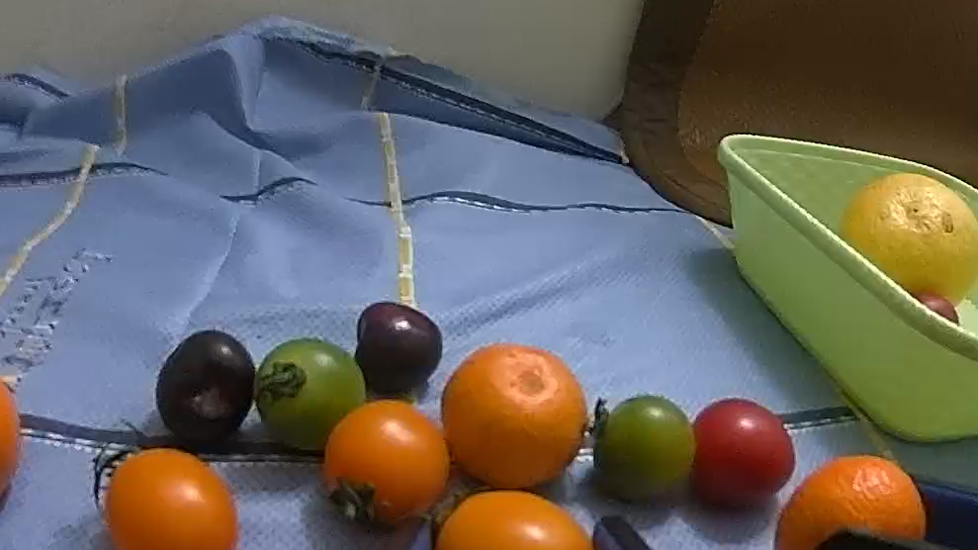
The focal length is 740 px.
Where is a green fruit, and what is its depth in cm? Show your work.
Pixel: (311, 384)
Edge pixels: (269, 431), (340, 349)
Span in pixels = √((340 − 269)² + (431 − 349)²) = 108 px
Real span ≈ 2.8 cm
Distance = focal length × real span ÷ span in pixels = 740 × 2.8 ÷ 108 = 19.2 cm
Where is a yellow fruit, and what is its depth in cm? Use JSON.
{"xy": [910, 223], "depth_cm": 26.9}
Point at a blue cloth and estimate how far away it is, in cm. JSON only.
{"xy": [239, 214], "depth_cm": 28.8}
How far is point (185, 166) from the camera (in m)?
0.316
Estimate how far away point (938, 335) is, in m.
0.197
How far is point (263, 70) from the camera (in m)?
0.363
